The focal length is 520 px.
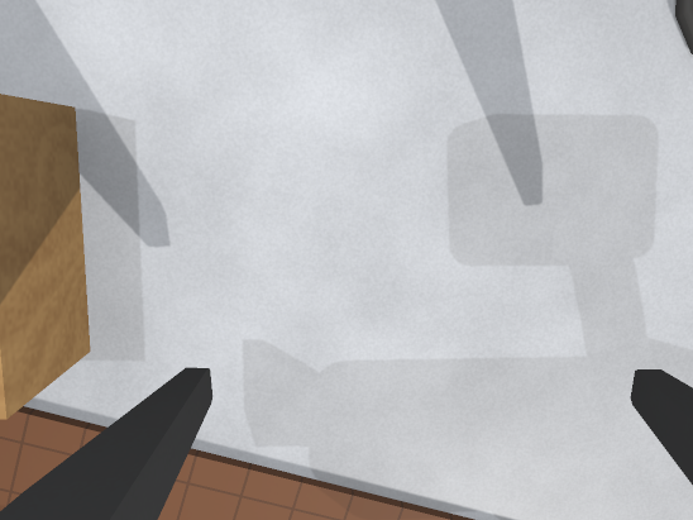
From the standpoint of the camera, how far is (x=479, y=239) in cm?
12.6

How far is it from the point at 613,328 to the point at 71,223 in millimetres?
131

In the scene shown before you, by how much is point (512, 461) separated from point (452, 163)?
80 mm

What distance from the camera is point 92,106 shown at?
0.118m

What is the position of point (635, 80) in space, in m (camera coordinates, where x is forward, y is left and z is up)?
(0.120, -0.068, 0.042)

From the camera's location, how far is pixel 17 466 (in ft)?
0.434

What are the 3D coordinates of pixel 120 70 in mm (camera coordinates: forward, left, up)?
(117, 50, 42)

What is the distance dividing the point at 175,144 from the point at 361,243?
4.8cm

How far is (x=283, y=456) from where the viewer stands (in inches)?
5.37

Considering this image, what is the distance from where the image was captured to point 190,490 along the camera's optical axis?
0.135 meters

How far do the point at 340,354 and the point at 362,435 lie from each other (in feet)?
0.075

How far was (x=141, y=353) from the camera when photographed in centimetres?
13.0

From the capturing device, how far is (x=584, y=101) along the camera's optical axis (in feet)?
0.395

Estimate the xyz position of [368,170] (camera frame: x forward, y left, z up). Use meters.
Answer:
(0.122, -0.005, 0.021)

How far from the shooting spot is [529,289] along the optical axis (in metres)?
0.129

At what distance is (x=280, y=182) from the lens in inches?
4.83

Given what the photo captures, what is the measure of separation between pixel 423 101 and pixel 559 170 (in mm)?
37
